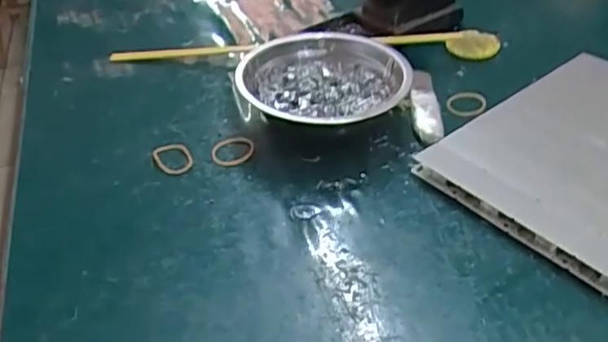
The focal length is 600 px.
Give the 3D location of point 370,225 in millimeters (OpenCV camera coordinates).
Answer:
(41, 33, 367)

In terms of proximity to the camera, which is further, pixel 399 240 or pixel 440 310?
pixel 399 240

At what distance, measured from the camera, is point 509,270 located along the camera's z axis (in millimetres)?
335

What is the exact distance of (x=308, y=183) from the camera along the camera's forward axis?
0.39m

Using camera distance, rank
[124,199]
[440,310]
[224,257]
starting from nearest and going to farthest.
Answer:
[440,310], [224,257], [124,199]

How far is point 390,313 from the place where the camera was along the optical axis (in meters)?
0.32

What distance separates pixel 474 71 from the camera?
49.4cm

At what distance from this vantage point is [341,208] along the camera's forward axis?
0.38 metres

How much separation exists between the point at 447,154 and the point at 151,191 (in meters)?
0.20

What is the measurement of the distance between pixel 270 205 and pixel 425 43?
0.21 m

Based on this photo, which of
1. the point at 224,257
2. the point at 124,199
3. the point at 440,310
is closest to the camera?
the point at 440,310

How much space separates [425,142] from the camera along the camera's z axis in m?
0.41

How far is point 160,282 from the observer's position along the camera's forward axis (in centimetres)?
34.3

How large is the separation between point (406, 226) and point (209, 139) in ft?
0.53

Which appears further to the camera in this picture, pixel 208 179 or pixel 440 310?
pixel 208 179

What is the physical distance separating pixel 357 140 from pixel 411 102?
64mm

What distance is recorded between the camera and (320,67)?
0.47m

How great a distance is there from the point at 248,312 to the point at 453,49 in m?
0.30

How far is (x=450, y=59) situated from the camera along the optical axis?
504mm

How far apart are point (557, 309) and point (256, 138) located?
0.23 metres

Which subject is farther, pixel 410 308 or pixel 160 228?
pixel 160 228

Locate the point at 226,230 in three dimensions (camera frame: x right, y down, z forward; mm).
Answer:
(-48, 37, 373)

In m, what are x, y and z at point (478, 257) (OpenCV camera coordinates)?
(0.100, 0.049, 0.341)
